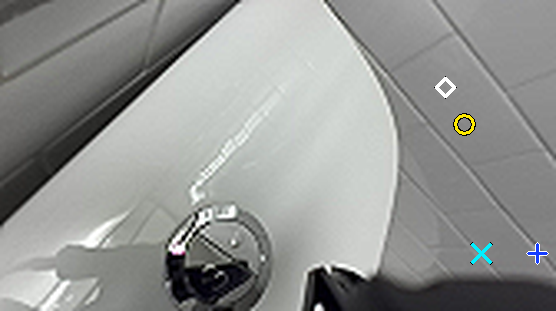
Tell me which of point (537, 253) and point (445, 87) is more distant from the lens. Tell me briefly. Of the pair point (537, 253) and point (445, 87), the one farther out is point (537, 253).
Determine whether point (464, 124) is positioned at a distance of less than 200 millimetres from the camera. Nope.
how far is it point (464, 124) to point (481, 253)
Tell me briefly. The direct distance between point (464, 124) and point (481, 253) works out to 250 millimetres.
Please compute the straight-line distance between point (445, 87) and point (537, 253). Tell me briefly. In the real scene, point (445, 87) and point (537, 253) are separated by 287 millimetres, point to point.
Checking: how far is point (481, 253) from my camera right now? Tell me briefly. The range from the camera to point (481, 253) is 459 millimetres.
